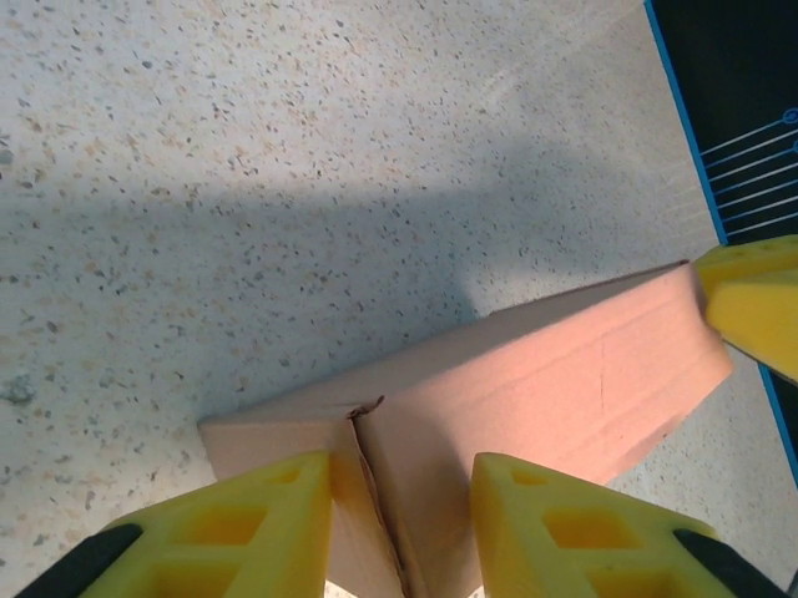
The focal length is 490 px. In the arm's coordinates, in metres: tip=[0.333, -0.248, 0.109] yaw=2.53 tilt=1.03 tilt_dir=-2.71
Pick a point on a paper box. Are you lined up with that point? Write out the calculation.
Paper box: pixel (569, 383)
Going straight down, the gripper lands at: (405, 476)
Error right in the picture ~ 0.046 m
Error up in the picture ~ 0.024 m
Picture right, in the arm's axes = (cos(yaw), sin(yaw)) = (cos(2.53), sin(2.53)) = (-0.819, 0.574)
Picture up, in the arm's axes = (-sin(yaw), cos(yaw)) = (-0.574, -0.819)
Move = error right * picture right + error up * picture up = 0.046 * (-0.819, 0.574) + 0.024 * (-0.574, -0.819) = (-0.051, 0.007) m
New position = tip + move = (0.333, -0.248) + (-0.051, 0.007) = (0.282, -0.241) m
Length of the move = sqrt((-0.051)**2 + 0.007**2) = 0.051 m
Lined up (within 0.02 m)? 0.051 >= 0.02, so no
